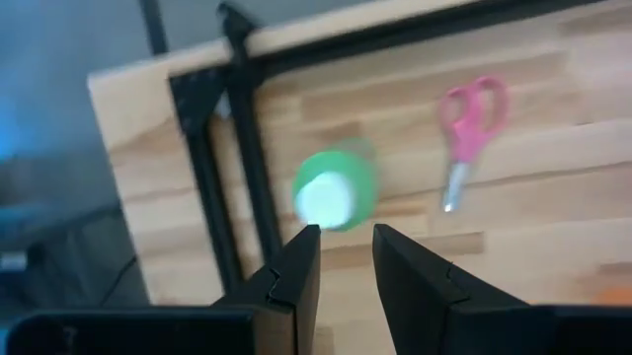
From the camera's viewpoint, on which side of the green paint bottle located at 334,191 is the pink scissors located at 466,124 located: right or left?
right

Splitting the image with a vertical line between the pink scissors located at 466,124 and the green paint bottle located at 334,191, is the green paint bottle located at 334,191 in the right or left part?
left

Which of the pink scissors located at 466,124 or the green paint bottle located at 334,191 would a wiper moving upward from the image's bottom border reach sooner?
the green paint bottle

